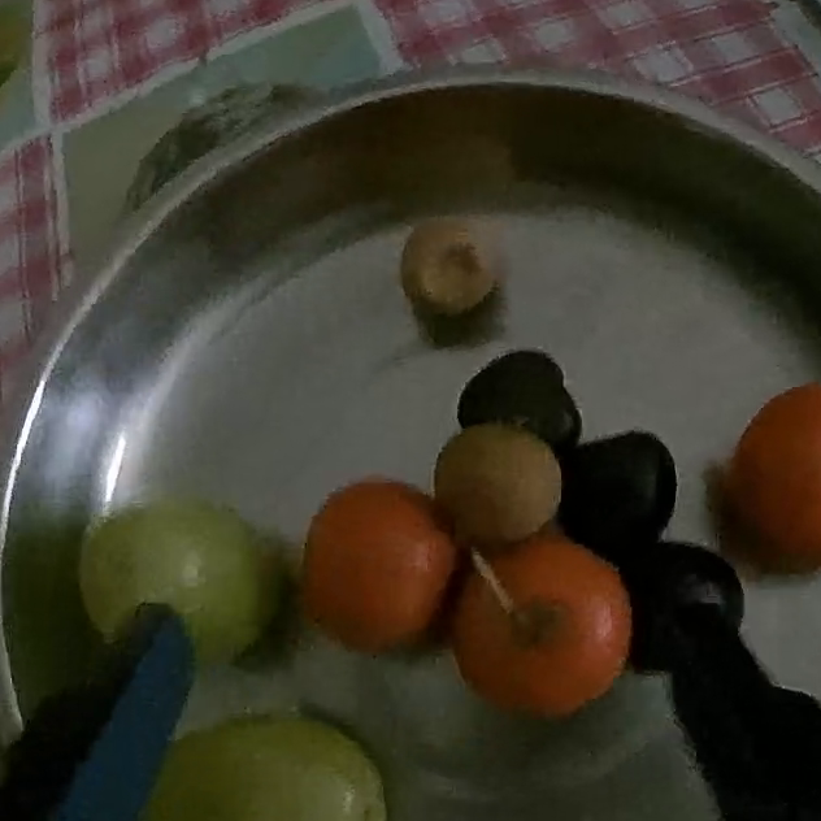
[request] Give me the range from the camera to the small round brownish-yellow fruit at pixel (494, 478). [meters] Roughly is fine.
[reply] 0.15
